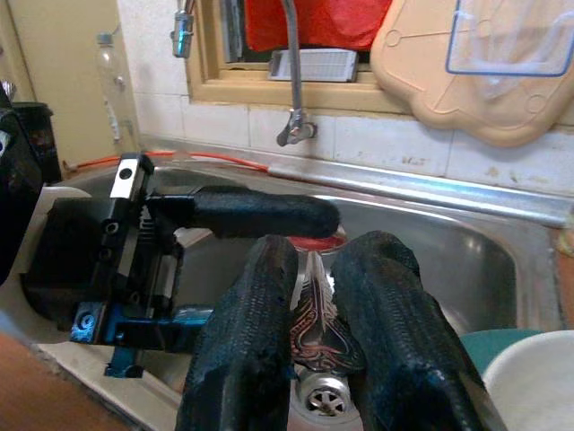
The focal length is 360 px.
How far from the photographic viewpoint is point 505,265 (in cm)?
38.3

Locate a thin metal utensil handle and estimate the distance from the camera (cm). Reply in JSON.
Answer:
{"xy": [314, 311], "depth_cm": 9.0}

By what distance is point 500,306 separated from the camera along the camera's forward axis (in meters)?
0.36

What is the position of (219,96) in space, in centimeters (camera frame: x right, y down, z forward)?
(-13.5, -23.3, 72.6)

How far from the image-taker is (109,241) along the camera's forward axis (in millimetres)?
133

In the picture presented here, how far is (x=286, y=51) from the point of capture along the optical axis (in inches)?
25.60

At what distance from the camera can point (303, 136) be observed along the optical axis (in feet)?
1.94

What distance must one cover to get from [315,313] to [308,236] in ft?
0.23

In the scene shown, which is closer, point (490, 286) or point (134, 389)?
point (134, 389)

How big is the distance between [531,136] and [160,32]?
0.70 metres

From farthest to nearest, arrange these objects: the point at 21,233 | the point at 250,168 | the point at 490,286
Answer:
the point at 250,168 → the point at 490,286 → the point at 21,233

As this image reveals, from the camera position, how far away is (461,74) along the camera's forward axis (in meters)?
0.43

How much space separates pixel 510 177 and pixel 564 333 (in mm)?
369

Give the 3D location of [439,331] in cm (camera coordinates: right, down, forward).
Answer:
(2.6, 2.0, 6.1)

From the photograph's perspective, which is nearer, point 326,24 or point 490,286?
point 490,286

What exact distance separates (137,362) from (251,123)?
59.4 centimetres

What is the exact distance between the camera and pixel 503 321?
328 mm

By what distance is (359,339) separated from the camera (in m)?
0.07
